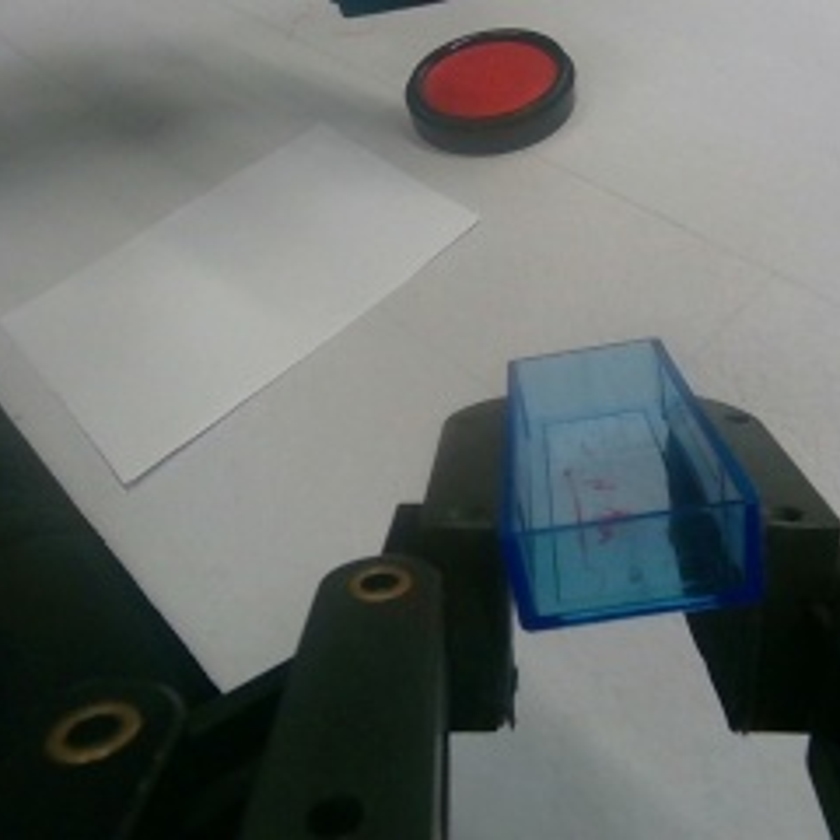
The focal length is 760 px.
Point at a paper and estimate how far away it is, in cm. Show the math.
Position in the image: (166, 334)
Endpoints: (66, 401), (395, 169)
Span in the image = √((395 - 66)² + (401 - 169)²) = 403 px
Real span ≈ 14.4 cm
Depth = focal length × real span / span in the image = 760 × 14.4 / 403 = 27.2 cm
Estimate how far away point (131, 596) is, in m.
0.204
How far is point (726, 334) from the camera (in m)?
0.233
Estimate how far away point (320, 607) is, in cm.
6.8
